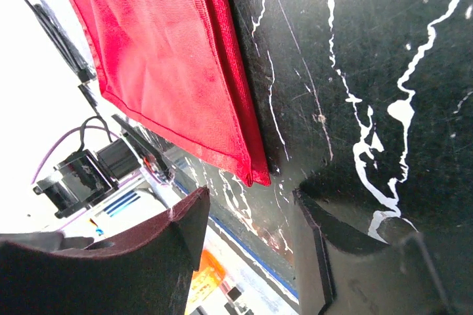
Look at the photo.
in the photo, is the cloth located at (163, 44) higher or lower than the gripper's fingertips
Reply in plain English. The cloth located at (163, 44) is higher in the photo.
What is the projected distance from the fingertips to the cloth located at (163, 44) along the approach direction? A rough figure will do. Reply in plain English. To be level with the cloth located at (163, 44), the gripper must still advance 7 cm.
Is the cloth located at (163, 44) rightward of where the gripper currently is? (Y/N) N.
